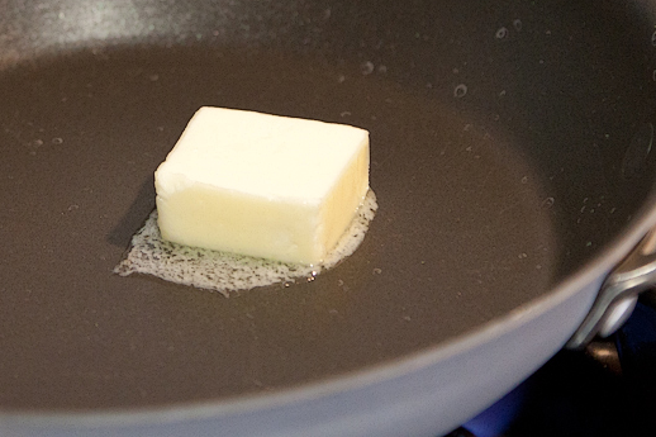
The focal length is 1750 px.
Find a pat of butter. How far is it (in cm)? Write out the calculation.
Position in the image: (262, 184)
Endpoints: (156, 189), (366, 181)
Apparent span = sqrt((366 - 156)^2 + (189 - 181)^2) = 210 px
Physical span: about 4.9 cm
Depth = focal length * physical span / apparent span = 1750 * 4.9 / 210 = 40.8 cm
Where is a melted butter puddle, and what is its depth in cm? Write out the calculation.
Position in the image: (228, 262)
Endpoints: (117, 270), (360, 245)
Apparent span = sqrt((360 - 117)^2 + (270 - 245)^2) = 244 px
Physical span: about 5.7 cm
Depth = focal length * physical span / apparent span = 1750 * 5.7 / 244 = 40.9 cm
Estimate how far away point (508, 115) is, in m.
0.438
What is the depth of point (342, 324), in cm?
38.6
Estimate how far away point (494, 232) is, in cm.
40.8
